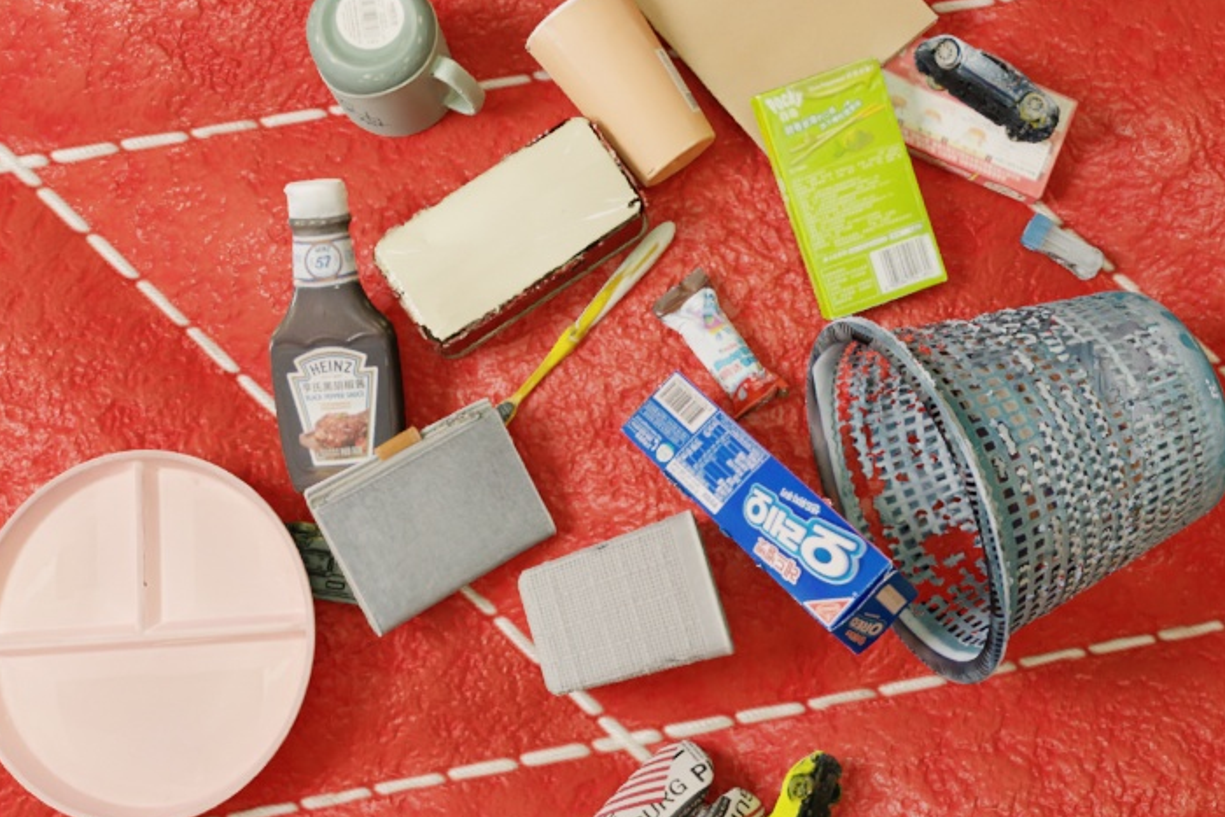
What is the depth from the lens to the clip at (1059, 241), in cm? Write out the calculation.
Opposite edges: (1028, 221), (1108, 267)
Actual size across the line of sight ≈ 6.2 cm
Apparent size = √((1108 - 1028)² + (267 - 221)²) = 92 px
Focal length ≈ 1610 px
Distance from the camera = focal length · actual size / apparent size = 1610 · 6.2 / 92 = 108.5 cm
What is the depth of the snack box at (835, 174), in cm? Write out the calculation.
Opposite edges: (814, 77), (886, 303)
Actual size across the line of sight ≈ 15.6 cm
Apparent size = √((886 - 814)² + (303 - 77)²) = 237 px
Distance from the camera = focal length · actual size / apparent size = 1610 · 15.6 / 237 = 106.0 cm
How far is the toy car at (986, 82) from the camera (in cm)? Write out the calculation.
Opposite edges: (921, 42), (1053, 132)
Actual size across the line of sight ≈ 10.4 cm
Apparent size = √((1053 - 921)² + (132 - 42)²) = 160 px
Distance from the camera = focal length · actual size / apparent size = 1610 · 10.4 / 160 = 104.7 cm
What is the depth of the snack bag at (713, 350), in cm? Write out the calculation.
Opposite edges: (676, 285), (760, 405)
Actual size across the line of sight ≈ 9.7 cm
Apparent size = √((760 - 676)² + (405 - 285)²) = 146 px
Distance from the camera = focal length · actual size / apparent size = 1610 · 9.7 / 146 = 107.0 cm
